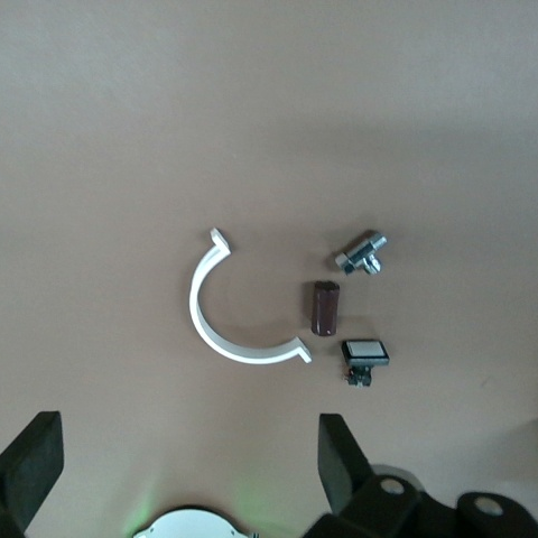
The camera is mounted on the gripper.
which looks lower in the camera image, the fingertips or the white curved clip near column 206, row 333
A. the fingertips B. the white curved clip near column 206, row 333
A
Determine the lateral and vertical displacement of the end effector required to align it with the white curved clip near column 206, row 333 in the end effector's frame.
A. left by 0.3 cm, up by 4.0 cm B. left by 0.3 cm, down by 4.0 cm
B
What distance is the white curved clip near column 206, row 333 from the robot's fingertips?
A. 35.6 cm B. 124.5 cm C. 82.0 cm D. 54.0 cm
A
